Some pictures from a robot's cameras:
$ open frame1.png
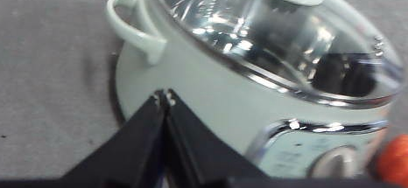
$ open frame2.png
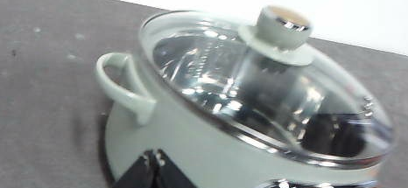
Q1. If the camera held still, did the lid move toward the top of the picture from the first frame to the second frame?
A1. no

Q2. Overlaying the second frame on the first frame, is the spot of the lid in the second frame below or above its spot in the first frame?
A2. below

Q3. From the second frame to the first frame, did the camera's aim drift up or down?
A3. down

